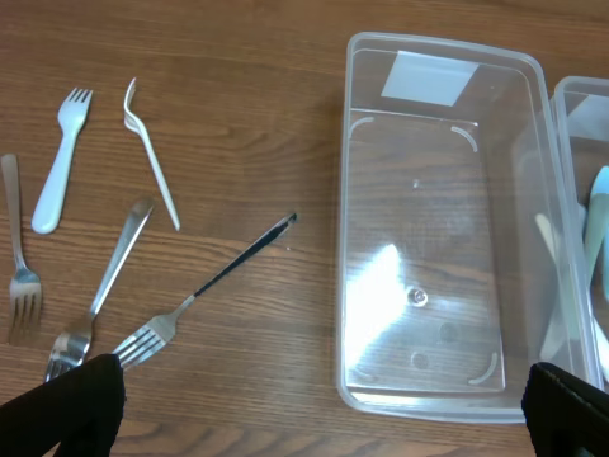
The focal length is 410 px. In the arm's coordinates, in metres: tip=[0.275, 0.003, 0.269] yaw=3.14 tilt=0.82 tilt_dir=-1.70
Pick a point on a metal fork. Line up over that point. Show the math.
Metal fork: pixel (154, 335)
Where the gripper would land: (279, 381)
Gap right in the picture: about -0.108 m
Gap up in the picture: about 0.035 m
Picture right, in the arm's axes = (cos(yaw), sin(yaw)) = (cos(3.14), sin(3.14)) = (-1.000, 0.002)
Picture up, in the arm's axes = (-sin(yaw), cos(yaw)) = (-0.002, -1.000)
Move = gap right * picture right + gap up * picture up = -0.108 * (-1.000, 0.002) + 0.035 * (-0.002, -1.000) = (0.108, -0.035) m
New position = tip + move = (0.275, 0.003) + (0.108, -0.035) = (0.383, -0.032) m
Distance to move = sqrt(0.108^2 + (-0.035)^2) = 0.114 m
Lined up before the move (within 0.02 m)? 0.114 >= 0.02, so no
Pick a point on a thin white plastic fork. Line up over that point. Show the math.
Thin white plastic fork: pixel (135, 125)
Where the gripper would land: (279, 381)
Gap right in the picture: about -0.156 m
Gap up in the picture: about 0.241 m
Picture right, in the arm's axes = (cos(yaw), sin(yaw)) = (cos(3.14), sin(3.14)) = (-1.000, 0.002)
Picture up, in the arm's axes = (-sin(yaw), cos(yaw)) = (-0.002, -1.000)
Move = gap right * picture right + gap up * picture up = -0.156 * (-1.000, 0.002) + 0.241 * (-0.002, -1.000) = (0.156, -0.241) m
New position = tip + move = (0.275, 0.003) + (0.156, -0.241) = (0.431, -0.238) m
Distance to move = sqrt(0.156^2 + (-0.241)^2) = 0.287 m
Lined up before the move (within 0.02 m)? 0.287 >= 0.02, so no
